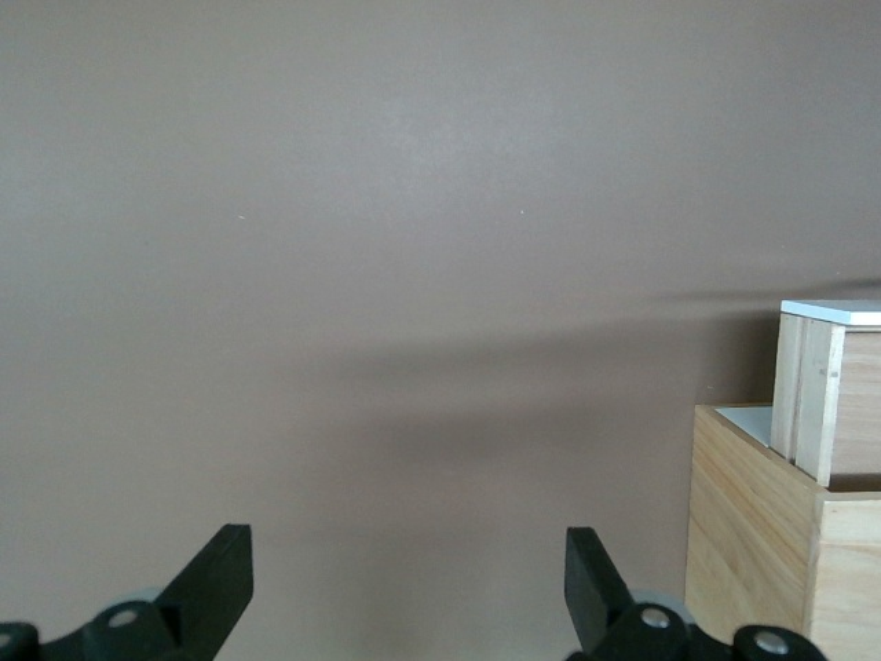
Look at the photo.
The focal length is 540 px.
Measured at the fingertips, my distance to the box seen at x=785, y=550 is 378 mm.
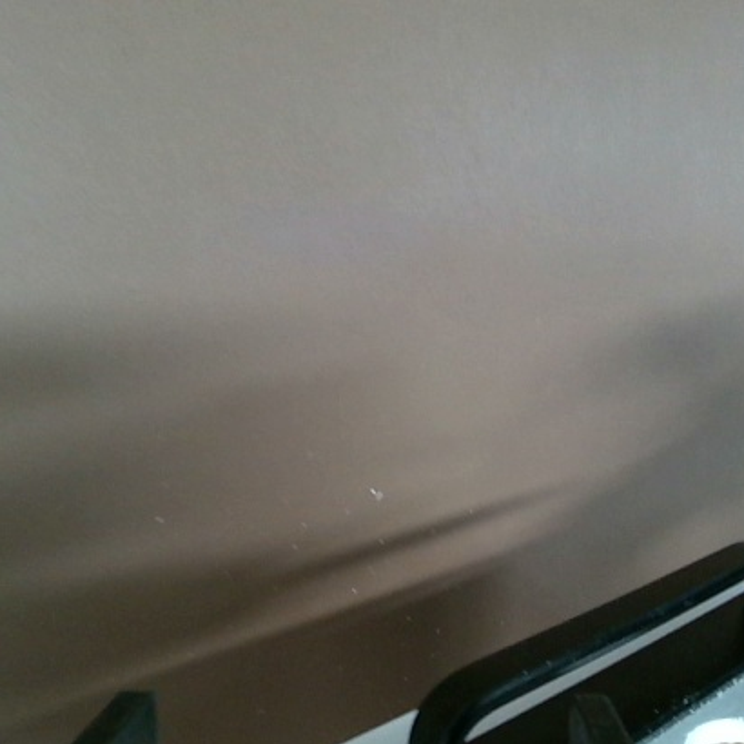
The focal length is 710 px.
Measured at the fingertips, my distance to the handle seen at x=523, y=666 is 55 mm.
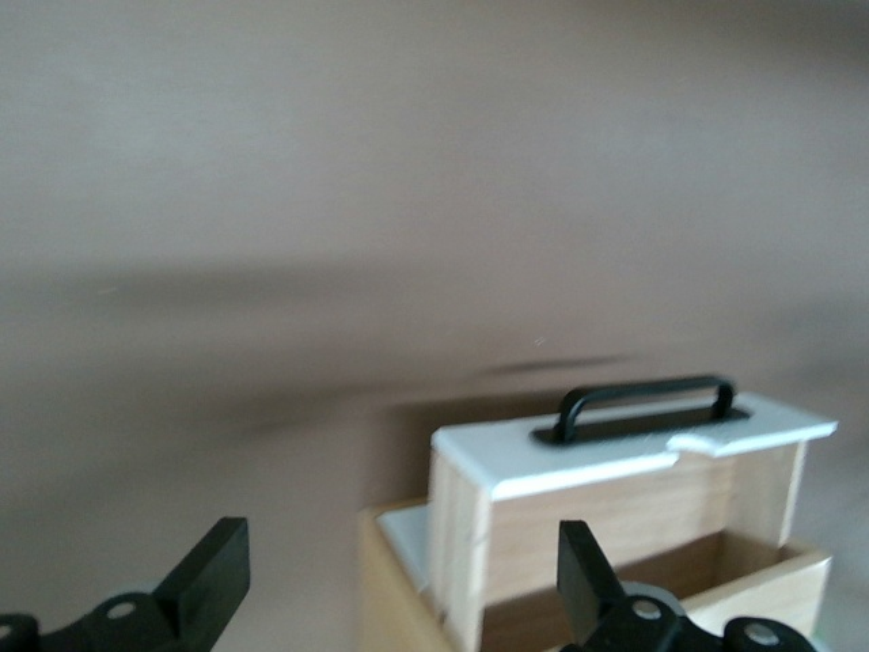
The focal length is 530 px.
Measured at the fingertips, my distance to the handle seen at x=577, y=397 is 225 mm.
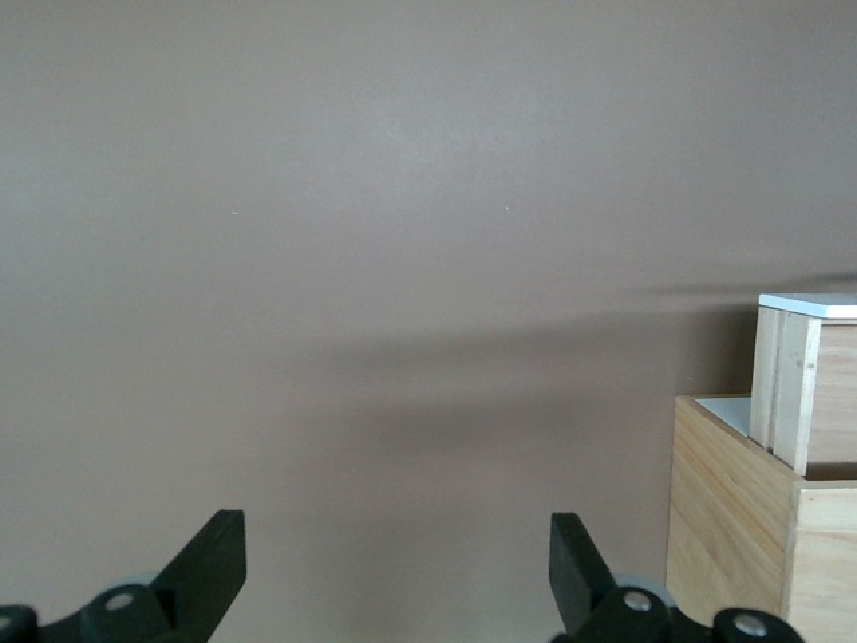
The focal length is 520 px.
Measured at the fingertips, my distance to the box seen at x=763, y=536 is 379 mm.
